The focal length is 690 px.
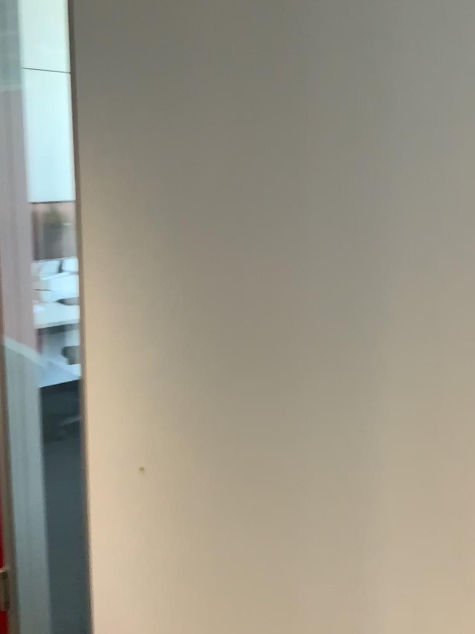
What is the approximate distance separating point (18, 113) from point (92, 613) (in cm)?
119

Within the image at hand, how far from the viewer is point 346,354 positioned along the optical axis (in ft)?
2.80

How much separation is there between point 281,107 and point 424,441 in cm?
45

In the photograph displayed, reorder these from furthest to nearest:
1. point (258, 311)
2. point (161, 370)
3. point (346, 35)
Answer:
point (161, 370), point (258, 311), point (346, 35)

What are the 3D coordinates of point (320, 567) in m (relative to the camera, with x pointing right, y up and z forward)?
(0.11, -0.34, 0.95)

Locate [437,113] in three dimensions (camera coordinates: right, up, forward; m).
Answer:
(0.21, 0.21, 0.70)

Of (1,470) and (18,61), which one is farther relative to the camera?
(1,470)

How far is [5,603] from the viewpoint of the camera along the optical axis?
2111 millimetres

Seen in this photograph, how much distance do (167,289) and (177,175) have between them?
19cm

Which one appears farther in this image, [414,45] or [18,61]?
[18,61]

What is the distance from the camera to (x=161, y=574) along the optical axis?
132 centimetres

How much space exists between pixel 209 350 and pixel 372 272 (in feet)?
1.18

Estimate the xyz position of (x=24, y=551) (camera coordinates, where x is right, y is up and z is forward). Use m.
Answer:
(-0.58, -0.64, 1.96)

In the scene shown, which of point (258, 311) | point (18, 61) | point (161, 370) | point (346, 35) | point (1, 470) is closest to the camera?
point (346, 35)

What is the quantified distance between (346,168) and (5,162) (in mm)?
1220

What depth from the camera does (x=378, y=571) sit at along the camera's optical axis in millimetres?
862

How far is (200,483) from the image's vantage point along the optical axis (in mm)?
1158

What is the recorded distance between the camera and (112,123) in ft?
4.00

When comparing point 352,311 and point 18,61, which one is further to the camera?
point 18,61

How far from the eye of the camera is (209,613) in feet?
3.94

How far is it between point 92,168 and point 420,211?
757 millimetres

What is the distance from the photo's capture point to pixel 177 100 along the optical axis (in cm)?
106

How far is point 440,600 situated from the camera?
0.79 m
